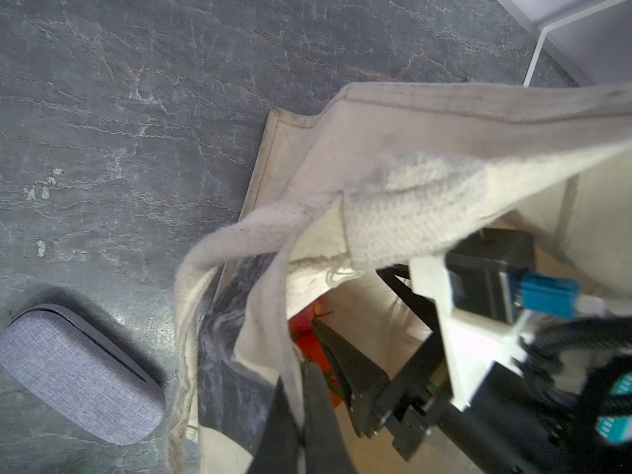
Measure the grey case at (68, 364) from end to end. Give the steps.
True span ≈ 15.8 cm
Edge pixels: (13, 321), (152, 430)
Apparent span = √((152 − 13)² + (430 − 321)²) = 177 px
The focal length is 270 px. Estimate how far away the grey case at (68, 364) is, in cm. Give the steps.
Depth = focal length × true span ÷ apparent span = 270 × 15.8 ÷ 177 = 24.1 cm
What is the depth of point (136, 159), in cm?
26.5
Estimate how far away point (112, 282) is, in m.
0.273
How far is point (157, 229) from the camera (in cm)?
28.0
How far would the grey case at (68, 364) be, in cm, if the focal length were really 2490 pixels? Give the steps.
Depth = focal length × true span ÷ apparent span = 2490 × 15.8 ÷ 177 = 222.3 cm
